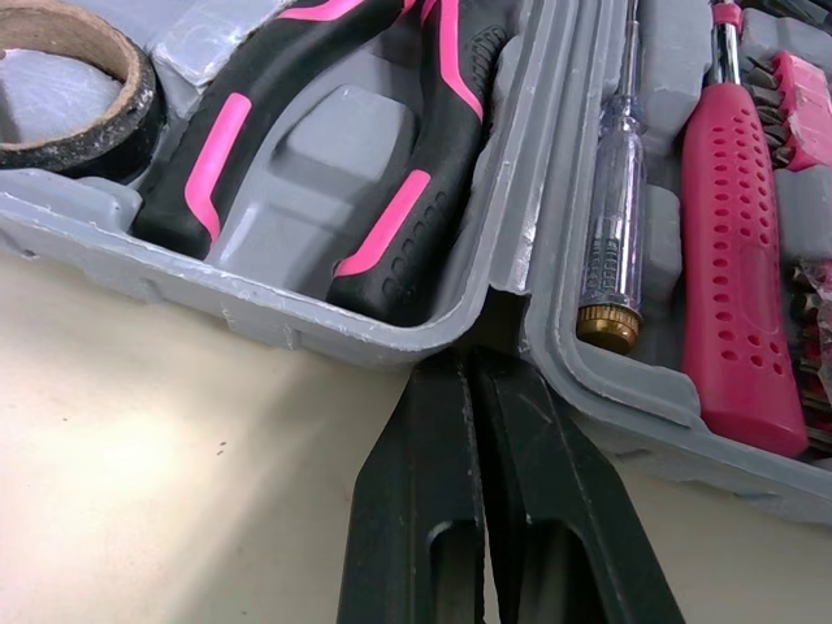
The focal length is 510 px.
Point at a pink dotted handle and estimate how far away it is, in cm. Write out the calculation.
Location: (736, 248)
Edge pixels: (683, 240), (777, 228)
Apparent span = √((777 − 683)² + (240 − 228)²) = 95 px
Physical span ≈ 1.9 cm
Depth = focal length × physical span ÷ apparent span = 510 × 1.9 ÷ 95 = 10.2 cm
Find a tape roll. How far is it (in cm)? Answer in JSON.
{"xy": [78, 78], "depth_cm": 9.5}
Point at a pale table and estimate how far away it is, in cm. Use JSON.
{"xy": [169, 482], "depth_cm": 8.7}
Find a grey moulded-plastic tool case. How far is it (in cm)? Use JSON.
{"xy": [234, 306], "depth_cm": 7.9}
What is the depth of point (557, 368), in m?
0.078
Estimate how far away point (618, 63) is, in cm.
12.1
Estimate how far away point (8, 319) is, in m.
0.090
